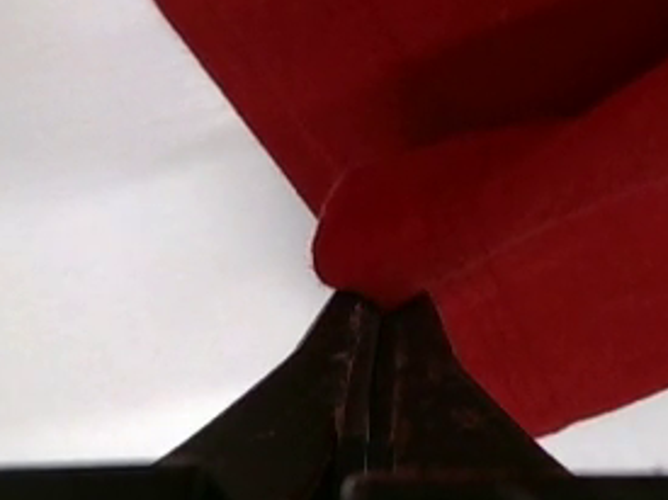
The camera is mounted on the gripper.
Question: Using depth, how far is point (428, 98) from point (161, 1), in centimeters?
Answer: Roughly 5.2 cm.

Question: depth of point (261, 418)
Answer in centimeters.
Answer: Roughly 9.1 cm.

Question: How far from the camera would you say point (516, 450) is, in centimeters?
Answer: Roughly 8.0 cm.

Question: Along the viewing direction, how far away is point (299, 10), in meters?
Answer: Roughly 0.170 m.

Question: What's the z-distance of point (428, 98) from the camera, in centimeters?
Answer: Roughly 17.8 cm.

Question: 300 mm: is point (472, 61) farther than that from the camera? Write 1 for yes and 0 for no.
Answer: 0

